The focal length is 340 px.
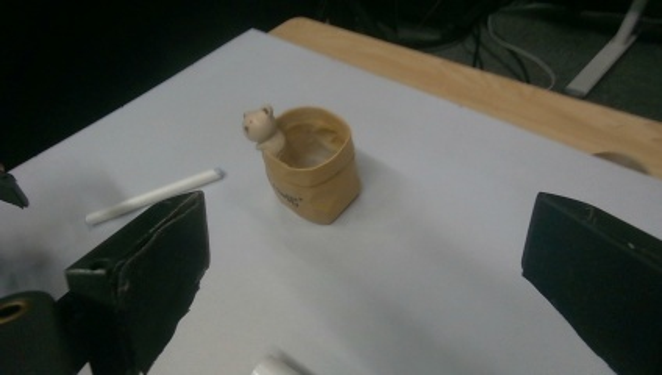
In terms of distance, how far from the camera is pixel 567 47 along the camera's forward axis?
139.5 centimetres

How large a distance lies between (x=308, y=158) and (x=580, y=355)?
243mm

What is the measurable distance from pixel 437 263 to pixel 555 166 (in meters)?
0.15

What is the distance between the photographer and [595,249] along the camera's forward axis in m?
0.07

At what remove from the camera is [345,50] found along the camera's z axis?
52.3 cm

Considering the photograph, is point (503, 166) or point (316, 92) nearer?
point (503, 166)

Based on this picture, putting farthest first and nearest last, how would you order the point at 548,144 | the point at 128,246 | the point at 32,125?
the point at 32,125 → the point at 548,144 → the point at 128,246

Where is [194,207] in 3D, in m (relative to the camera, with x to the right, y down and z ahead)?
(-0.032, 0.005, 0.080)

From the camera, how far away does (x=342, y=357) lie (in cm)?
23.5

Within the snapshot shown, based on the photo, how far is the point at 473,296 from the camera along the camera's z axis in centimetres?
24.5

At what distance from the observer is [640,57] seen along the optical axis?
4.191 ft

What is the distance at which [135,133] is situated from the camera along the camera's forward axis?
1.469 feet

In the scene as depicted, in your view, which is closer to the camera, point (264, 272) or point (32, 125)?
point (264, 272)

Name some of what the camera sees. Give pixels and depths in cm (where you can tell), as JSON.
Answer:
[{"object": "tan pouch-shaped cup", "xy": [316, 177], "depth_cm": 25.4}, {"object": "white pen", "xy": [152, 194]}]

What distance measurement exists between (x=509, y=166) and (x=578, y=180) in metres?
0.05

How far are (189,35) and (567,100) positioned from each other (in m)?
0.89

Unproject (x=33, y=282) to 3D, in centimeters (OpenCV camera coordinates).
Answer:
(-28.3, 9.0, 32.1)

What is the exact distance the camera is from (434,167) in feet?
1.07
